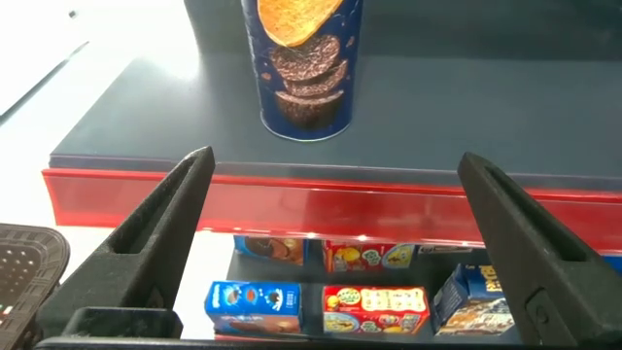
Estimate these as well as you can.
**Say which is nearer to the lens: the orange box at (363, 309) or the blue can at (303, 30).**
the blue can

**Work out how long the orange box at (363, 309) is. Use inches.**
6.0 inches

